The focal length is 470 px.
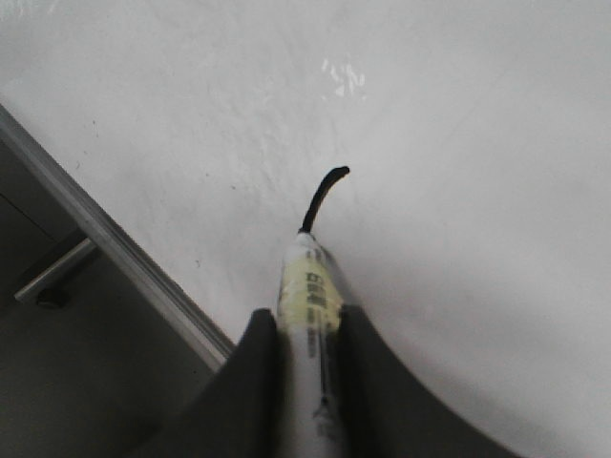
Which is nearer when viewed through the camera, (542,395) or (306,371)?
(306,371)

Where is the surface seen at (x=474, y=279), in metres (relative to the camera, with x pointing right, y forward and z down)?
(0.055, 0.157, 0.020)

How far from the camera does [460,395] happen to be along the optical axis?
0.167 meters

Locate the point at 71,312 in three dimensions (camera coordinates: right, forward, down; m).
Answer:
(-0.650, 1.286, 0.256)

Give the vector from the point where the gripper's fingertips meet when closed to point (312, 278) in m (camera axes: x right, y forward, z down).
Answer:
(0.000, 0.014, -0.015)

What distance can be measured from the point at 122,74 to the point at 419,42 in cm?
16.3

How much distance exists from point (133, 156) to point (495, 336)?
196mm

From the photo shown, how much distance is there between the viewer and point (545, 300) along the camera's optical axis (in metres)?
0.146

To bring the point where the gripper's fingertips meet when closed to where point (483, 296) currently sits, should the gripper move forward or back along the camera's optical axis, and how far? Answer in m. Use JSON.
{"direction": "forward", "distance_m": 0.039}

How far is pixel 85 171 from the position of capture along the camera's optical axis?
27.7 centimetres

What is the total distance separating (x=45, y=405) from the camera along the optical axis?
121.4 cm

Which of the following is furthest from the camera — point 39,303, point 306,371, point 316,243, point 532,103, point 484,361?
point 39,303

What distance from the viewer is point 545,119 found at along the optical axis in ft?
0.454

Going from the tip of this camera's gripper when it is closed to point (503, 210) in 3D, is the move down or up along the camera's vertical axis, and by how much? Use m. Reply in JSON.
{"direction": "up", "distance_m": 0.034}

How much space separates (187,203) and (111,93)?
7.9 cm

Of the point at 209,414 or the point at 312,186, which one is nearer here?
the point at 209,414

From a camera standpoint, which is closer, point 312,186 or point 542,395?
point 542,395

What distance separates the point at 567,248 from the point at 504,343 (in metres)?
0.037

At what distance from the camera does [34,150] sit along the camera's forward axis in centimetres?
30.3

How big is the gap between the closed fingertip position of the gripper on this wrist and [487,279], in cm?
7.0

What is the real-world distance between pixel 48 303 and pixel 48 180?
115.7 cm

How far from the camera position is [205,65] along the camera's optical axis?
0.212 m

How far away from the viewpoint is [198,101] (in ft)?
0.716

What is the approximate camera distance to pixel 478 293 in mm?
157

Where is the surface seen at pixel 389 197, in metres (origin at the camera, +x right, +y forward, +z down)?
(0.029, 0.170, -0.008)

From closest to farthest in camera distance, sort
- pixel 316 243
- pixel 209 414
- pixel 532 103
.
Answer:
1. pixel 209 414
2. pixel 532 103
3. pixel 316 243

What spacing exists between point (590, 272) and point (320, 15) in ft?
0.414
